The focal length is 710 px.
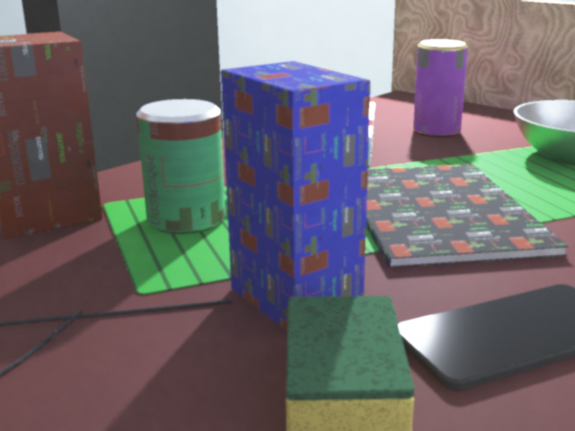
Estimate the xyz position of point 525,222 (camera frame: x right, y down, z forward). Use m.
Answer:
(0.220, 0.006, 0.645)

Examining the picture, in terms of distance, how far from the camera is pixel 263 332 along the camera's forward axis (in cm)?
49.5

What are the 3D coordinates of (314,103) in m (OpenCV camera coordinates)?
(0.016, -0.069, 0.436)

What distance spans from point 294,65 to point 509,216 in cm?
27.7

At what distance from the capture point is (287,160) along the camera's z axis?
44.6cm

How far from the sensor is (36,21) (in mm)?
1916

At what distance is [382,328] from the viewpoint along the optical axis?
0.420 m

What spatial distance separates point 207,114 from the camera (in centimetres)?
62.5

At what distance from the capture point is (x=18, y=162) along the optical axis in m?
0.636

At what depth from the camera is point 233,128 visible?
49.5 cm

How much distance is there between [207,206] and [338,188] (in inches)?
8.25

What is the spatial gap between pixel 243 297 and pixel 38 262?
0.621ft

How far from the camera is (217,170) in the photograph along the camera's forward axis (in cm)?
64.9

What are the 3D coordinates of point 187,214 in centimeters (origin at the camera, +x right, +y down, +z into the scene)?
(-9.0, -0.1, 64.2)

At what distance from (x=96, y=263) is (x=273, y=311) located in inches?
7.12

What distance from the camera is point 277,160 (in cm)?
45.6

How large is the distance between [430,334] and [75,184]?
14.49 inches

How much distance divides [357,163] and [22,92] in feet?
1.045
